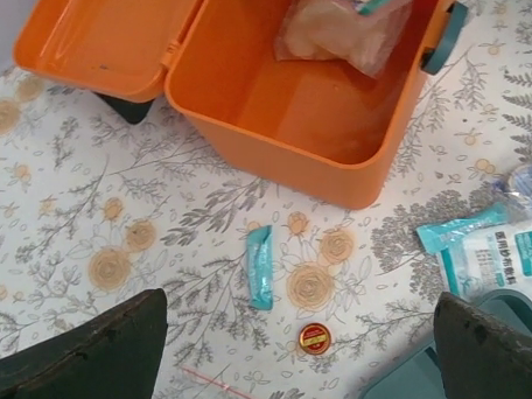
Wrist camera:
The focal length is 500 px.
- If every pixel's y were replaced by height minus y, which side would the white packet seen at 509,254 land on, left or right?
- right
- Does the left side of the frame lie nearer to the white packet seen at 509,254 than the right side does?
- no
